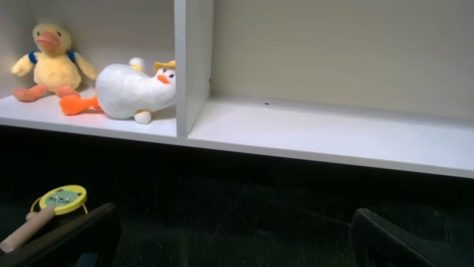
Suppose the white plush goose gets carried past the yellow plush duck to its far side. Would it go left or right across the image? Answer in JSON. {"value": "left"}
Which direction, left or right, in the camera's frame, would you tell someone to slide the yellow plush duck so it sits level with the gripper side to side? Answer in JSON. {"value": "right"}
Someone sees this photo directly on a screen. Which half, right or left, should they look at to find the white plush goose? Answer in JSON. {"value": "left"}
